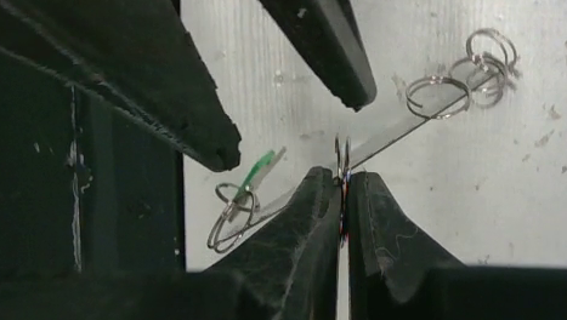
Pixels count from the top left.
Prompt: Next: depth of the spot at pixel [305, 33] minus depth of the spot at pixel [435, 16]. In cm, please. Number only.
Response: -18.3

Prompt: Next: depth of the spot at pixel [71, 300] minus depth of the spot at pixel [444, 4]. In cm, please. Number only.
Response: -24.6

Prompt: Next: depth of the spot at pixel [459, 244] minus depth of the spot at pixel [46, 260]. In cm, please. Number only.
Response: -5.3

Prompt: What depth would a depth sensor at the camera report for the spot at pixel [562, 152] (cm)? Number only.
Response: 28.2

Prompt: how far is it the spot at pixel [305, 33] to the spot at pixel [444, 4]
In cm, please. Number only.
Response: 20.9

